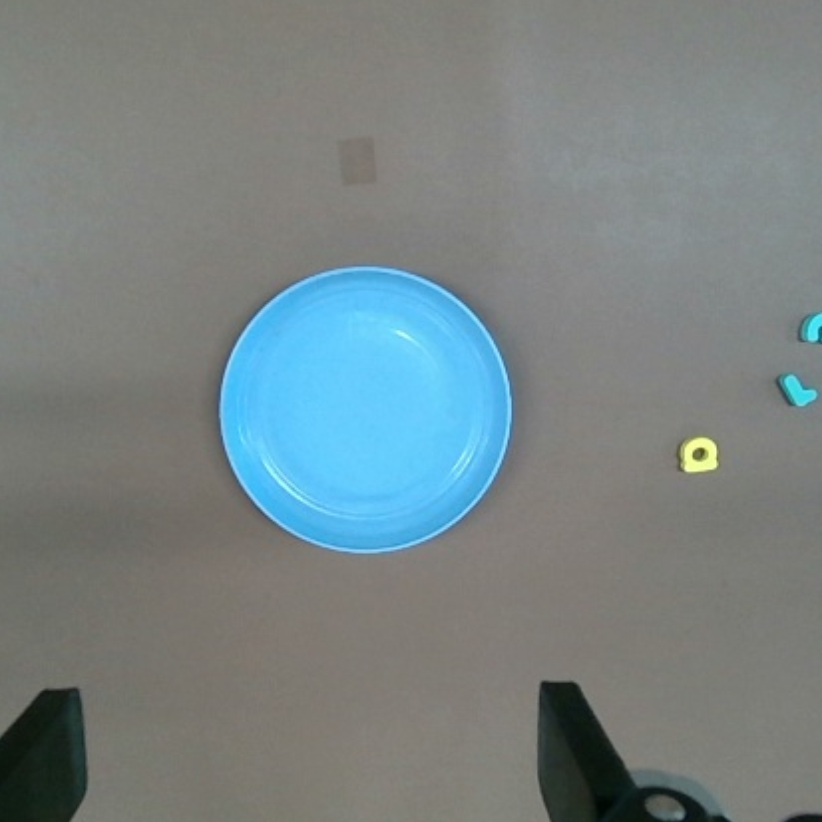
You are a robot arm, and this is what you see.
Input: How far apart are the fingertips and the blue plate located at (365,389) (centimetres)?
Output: 38.6 cm
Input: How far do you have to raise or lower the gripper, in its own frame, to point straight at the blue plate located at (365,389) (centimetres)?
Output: up by 4.5 cm
